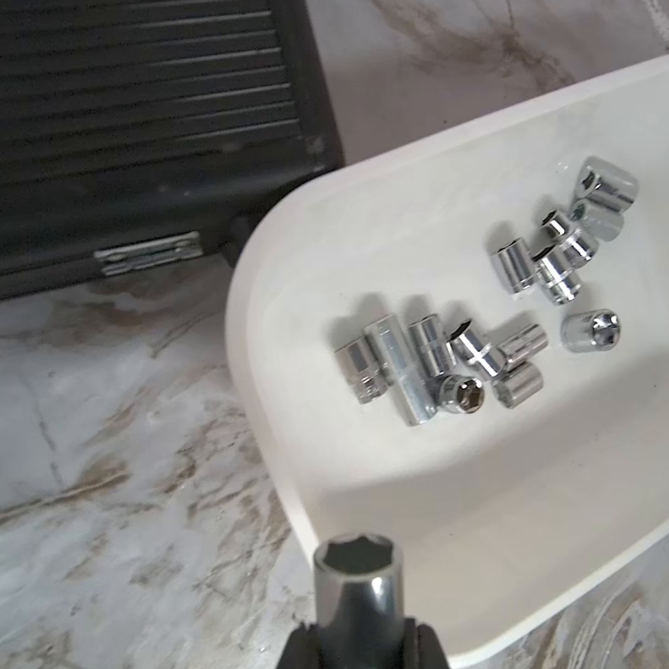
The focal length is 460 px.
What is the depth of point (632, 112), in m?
0.19
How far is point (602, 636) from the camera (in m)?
0.26
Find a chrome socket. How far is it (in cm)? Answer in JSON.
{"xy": [432, 345], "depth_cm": 21.6}
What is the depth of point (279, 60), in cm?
14.1
